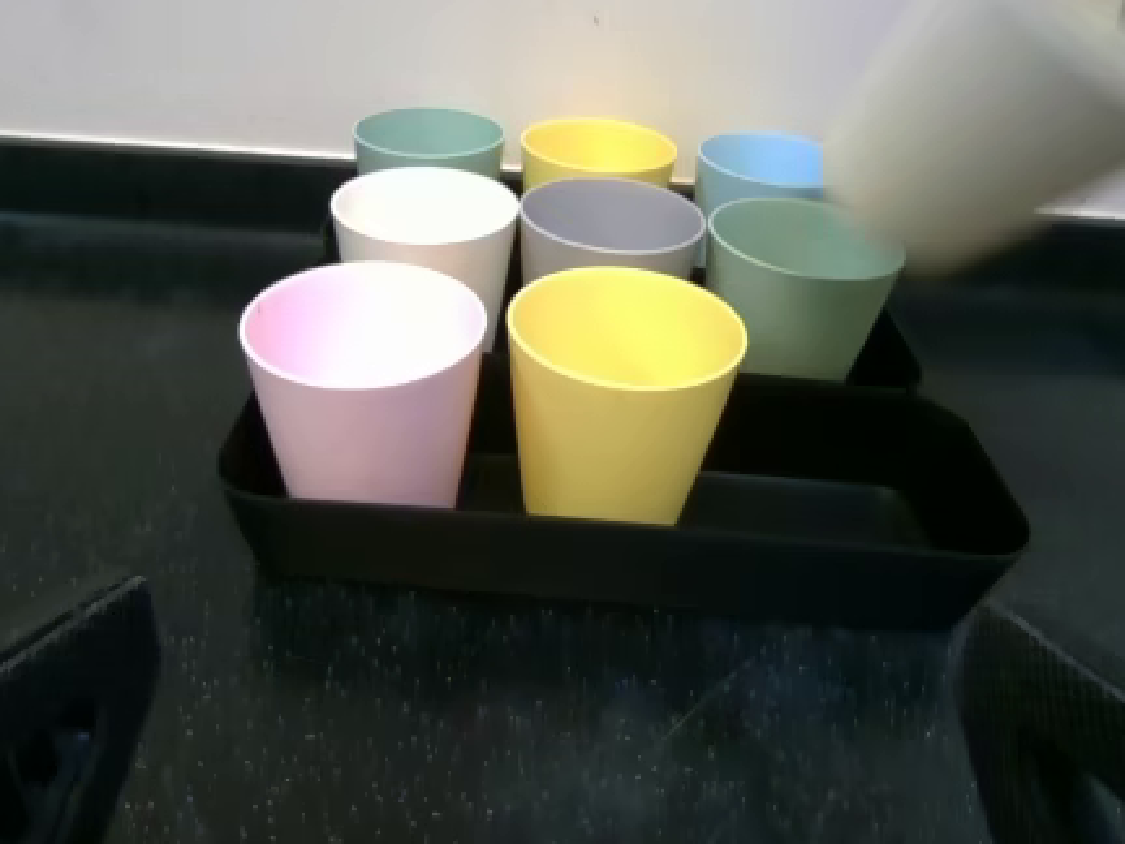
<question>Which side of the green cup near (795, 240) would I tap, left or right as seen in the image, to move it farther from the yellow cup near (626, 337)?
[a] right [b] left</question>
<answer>[b]</answer>
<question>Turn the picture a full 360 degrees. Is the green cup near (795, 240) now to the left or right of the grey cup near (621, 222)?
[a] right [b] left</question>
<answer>[a]</answer>
